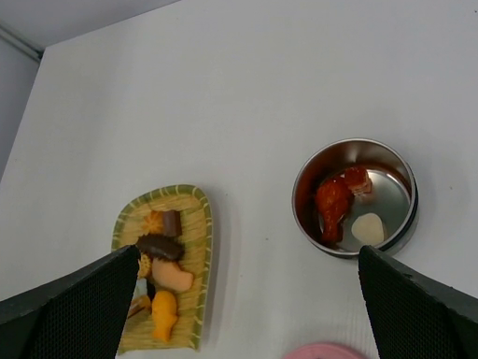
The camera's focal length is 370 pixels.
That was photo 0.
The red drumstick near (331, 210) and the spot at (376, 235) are 0.052 m apart.
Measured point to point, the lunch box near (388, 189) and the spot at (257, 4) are 0.386 m apart.
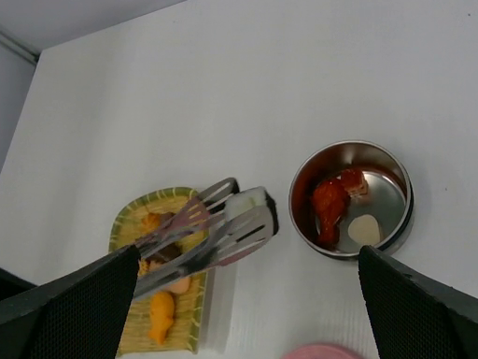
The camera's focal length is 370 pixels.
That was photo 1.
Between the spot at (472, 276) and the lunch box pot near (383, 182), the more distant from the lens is the lunch box pot near (383, 182).
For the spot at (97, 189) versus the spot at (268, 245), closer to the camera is the spot at (268, 245).
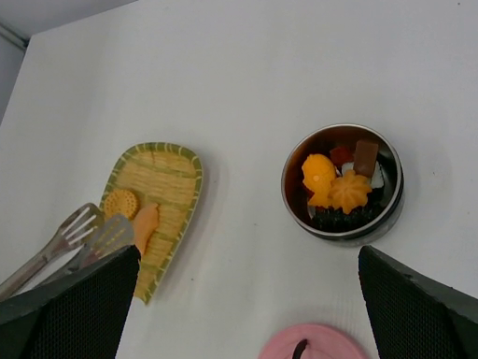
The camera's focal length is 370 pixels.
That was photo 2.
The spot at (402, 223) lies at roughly 0.370 m from the camera.
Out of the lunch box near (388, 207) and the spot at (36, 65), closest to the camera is the lunch box near (388, 207).
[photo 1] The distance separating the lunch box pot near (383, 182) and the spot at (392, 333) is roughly 0.303 m.
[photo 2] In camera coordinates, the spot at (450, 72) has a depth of 0.403 m.
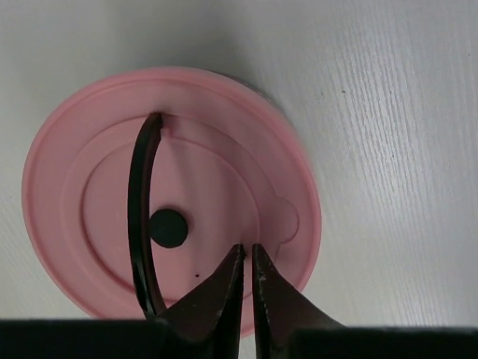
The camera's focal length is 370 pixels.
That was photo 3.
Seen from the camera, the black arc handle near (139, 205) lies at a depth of 0.117 m.
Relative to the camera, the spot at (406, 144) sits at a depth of 0.198 m.
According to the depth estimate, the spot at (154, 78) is 0.130 m from the camera.
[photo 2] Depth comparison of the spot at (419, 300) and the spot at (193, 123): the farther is the spot at (193, 123).
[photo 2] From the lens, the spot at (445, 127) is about 0.384 m away.
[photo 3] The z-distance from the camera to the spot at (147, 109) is 0.134 m.
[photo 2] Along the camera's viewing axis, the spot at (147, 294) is 0.449 m out.
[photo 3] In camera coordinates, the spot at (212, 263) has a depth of 0.151 m.
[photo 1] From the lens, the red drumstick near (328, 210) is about 0.391 m away.
